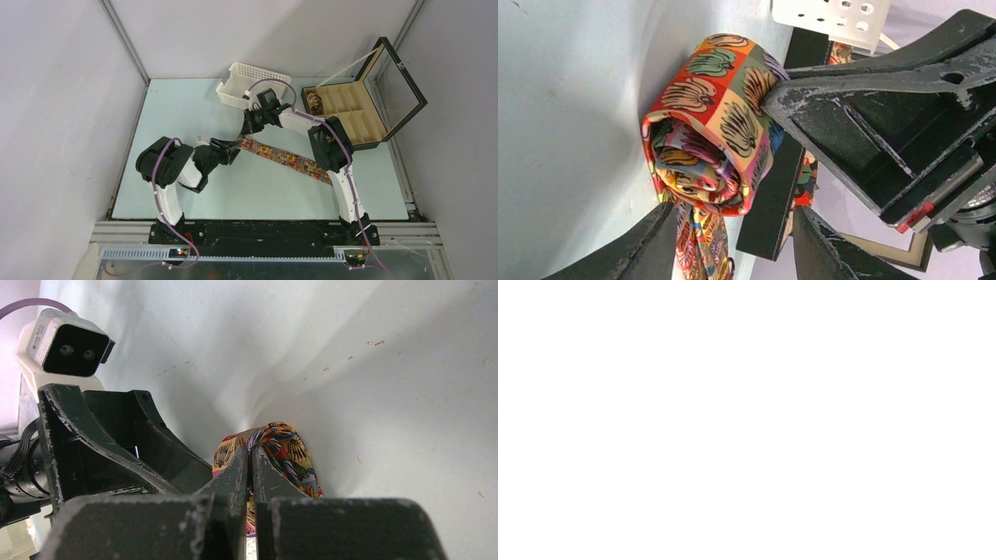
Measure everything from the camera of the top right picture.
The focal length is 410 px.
the small coil @ (709, 126) side-to-side offset from the gripper axis (cm) ... 0.7 left
the small coil @ (709, 126) along-axis distance ahead of gripper (cm) ... 1.3
